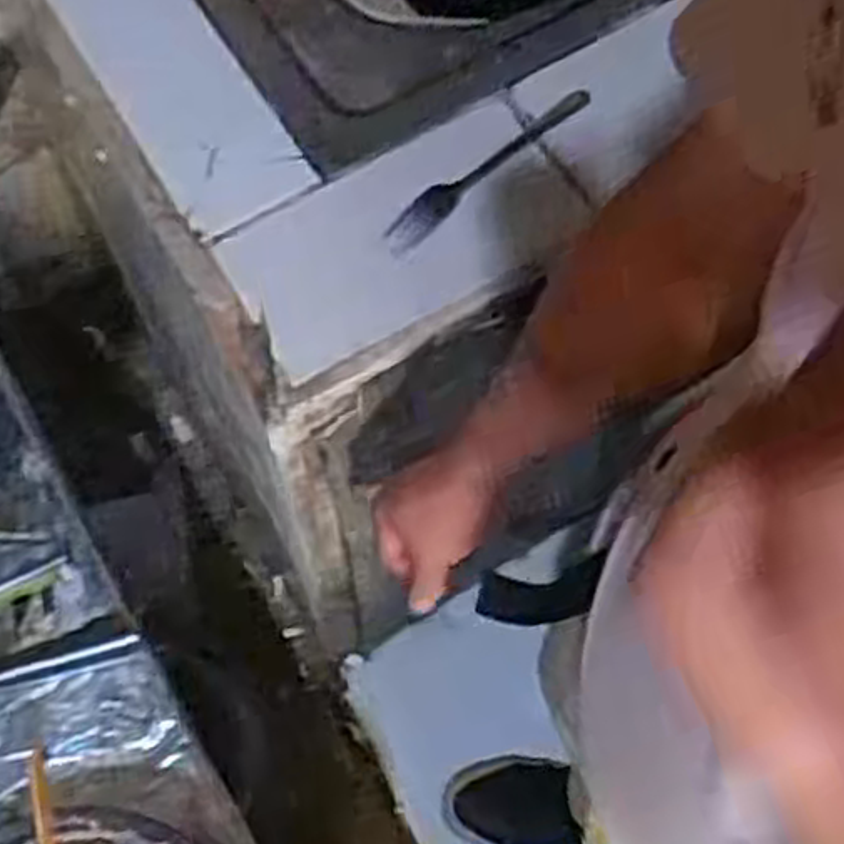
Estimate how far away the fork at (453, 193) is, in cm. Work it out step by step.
Edge pixels: (389, 246), (580, 89)
Physical span ≈ 16.7 cm
Span in the image = √((580 − 389)² + (246 − 89)²) = 247 px
Focal length ≈ 1180 px
Depth = focal length × physical span / span in the image = 1180 × 16.7 / 247 = 79.8 cm
